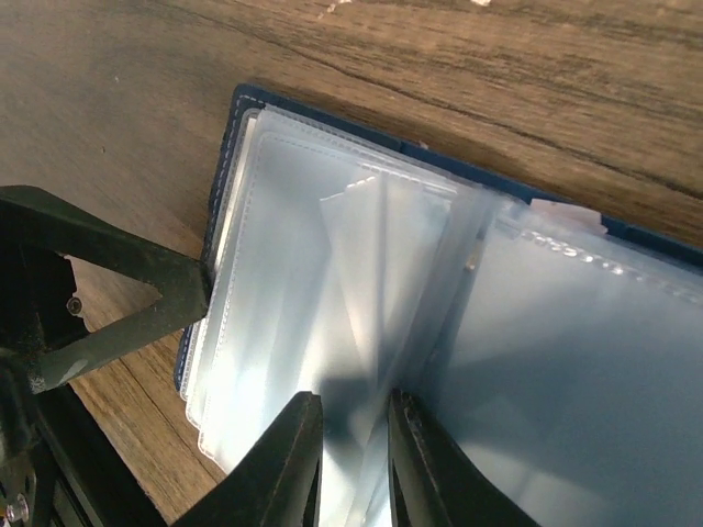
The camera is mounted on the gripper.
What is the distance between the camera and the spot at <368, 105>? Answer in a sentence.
I'd estimate 9.9 cm.
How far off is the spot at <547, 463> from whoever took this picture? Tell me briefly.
Depth: 7.4 cm.
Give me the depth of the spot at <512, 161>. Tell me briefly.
Roughly 8.1 cm.
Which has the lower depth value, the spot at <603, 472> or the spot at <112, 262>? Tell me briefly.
Going with the spot at <603, 472>.
